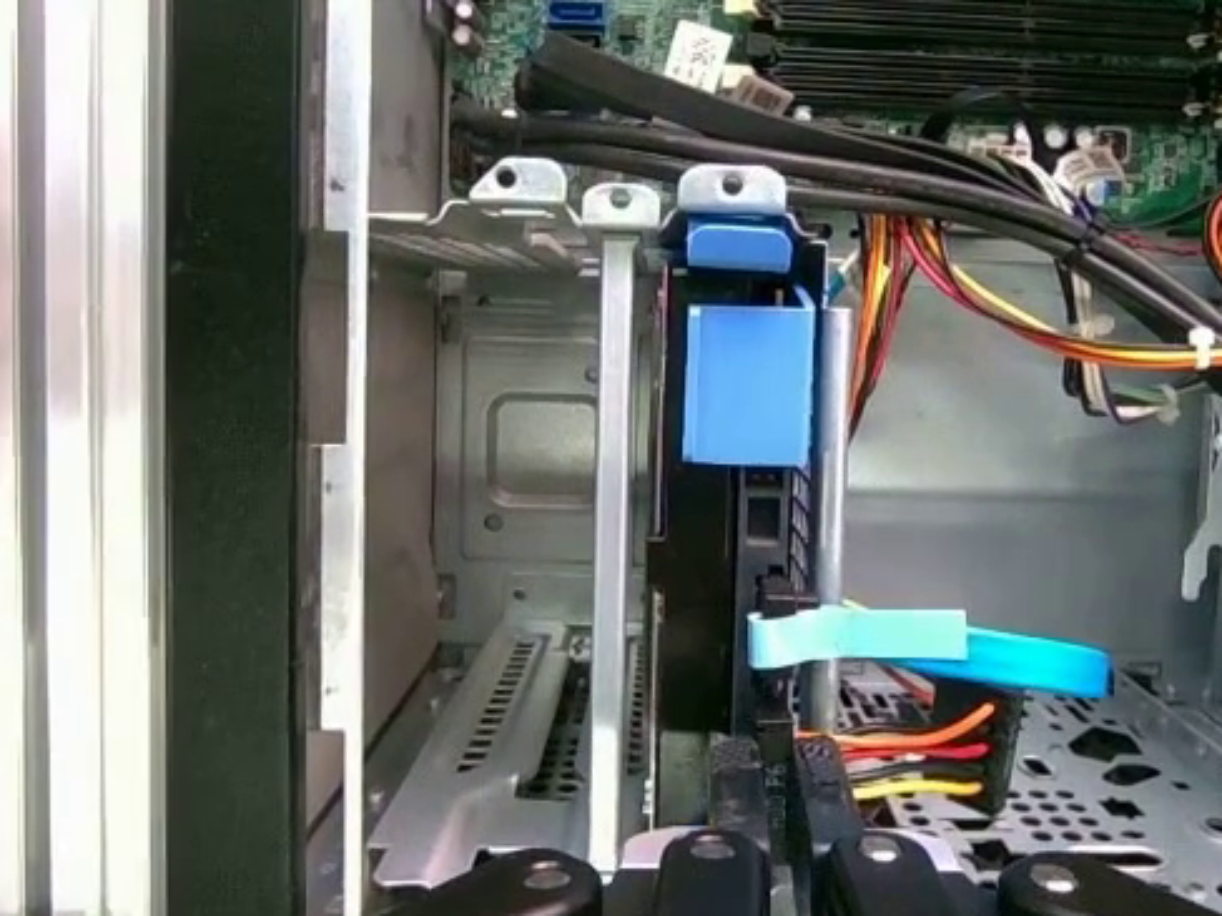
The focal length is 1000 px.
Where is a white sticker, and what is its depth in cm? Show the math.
Pixel: (698, 51)
Edge pixels: (688, 82), (707, 25)
Size in the image = sqrt((707 - 688)^2 + (82 - 25)^2) = 60 px
True size: about 1.4 cm
Distance = focal length * true size / size in the image = 1000 * 1.4 / 60 = 23.3 cm
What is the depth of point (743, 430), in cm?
16.2
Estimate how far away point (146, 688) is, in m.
0.32
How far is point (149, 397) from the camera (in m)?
0.31
